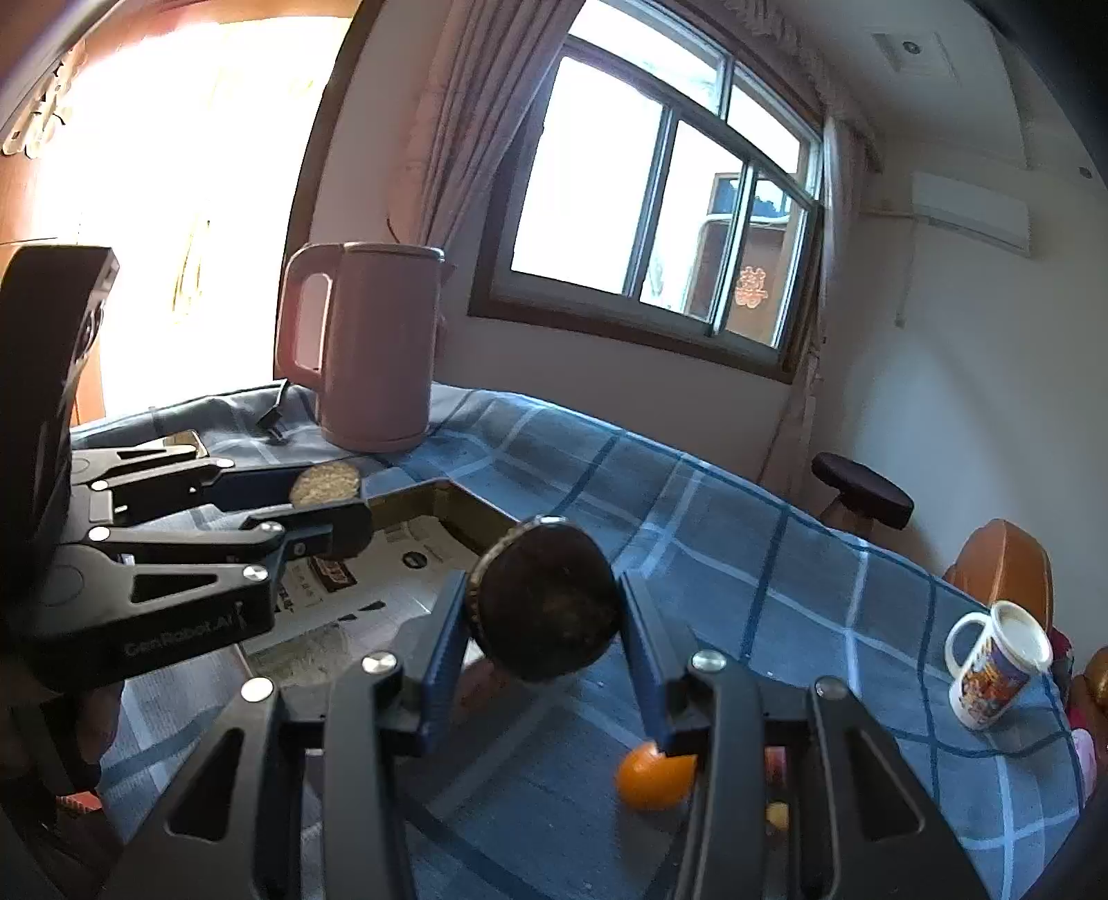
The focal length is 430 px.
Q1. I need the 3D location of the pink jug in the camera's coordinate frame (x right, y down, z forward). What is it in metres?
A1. (-0.174, -0.138, 0.407)

